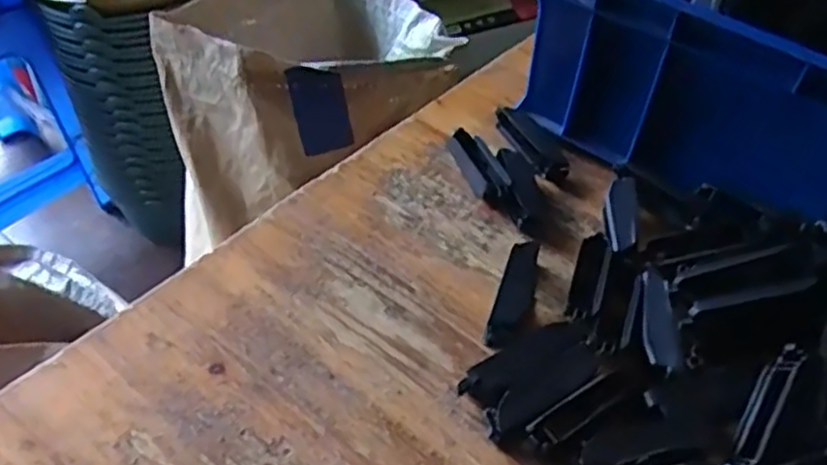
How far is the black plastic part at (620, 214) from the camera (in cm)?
44.6
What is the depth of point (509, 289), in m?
0.39
